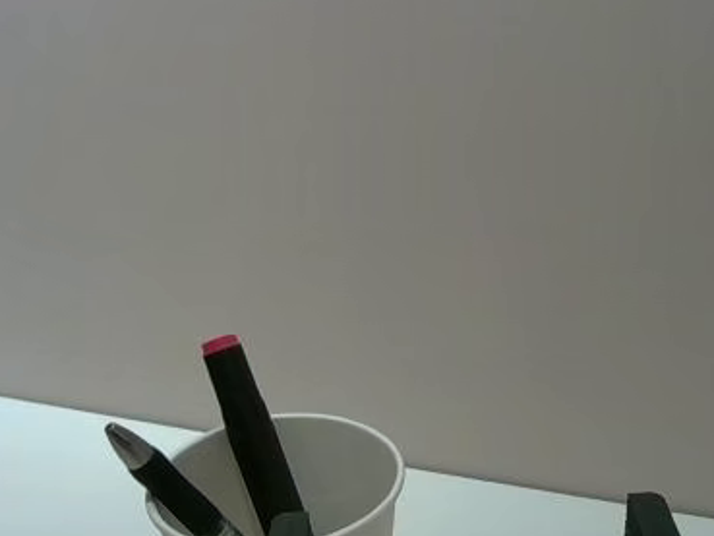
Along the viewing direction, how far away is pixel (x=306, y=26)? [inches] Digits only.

16.3

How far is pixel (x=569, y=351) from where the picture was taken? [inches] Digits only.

16.1

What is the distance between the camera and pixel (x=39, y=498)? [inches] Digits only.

18.3

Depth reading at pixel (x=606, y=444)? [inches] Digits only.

16.5

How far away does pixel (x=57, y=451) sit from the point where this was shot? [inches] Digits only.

20.1

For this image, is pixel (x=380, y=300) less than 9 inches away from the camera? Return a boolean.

false

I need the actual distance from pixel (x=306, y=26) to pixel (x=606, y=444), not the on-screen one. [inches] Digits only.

11.1

